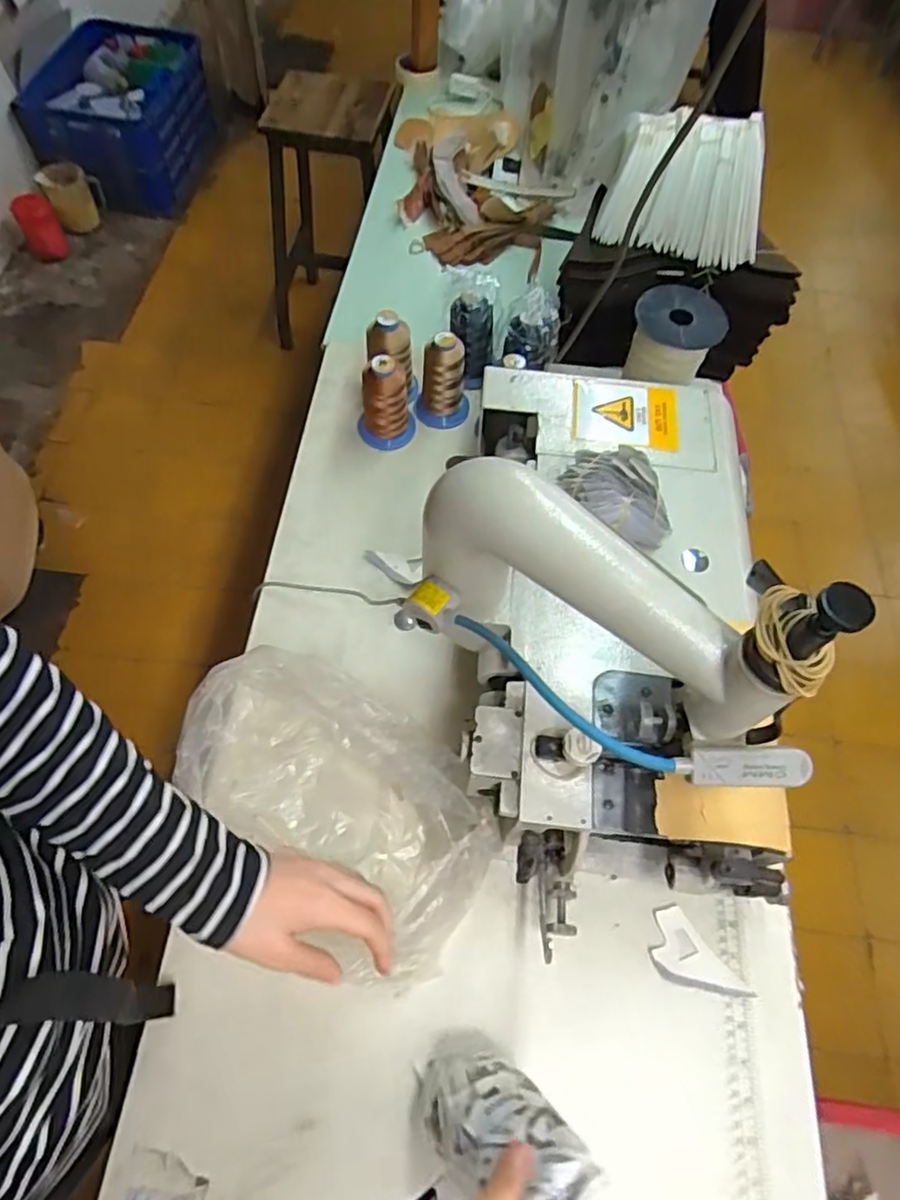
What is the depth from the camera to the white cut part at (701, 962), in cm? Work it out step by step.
Edges: (666, 906), (745, 998)
True size across the line of sight ~ 10.4 cm
Size in the image = sqrt((745 - 666)**2 + (998 - 906)**2) = 121 px
Focal length ~ 650 px
Depth = focal length * true size / size in the image = 650 * 10.4 / 121 = 55.9 cm
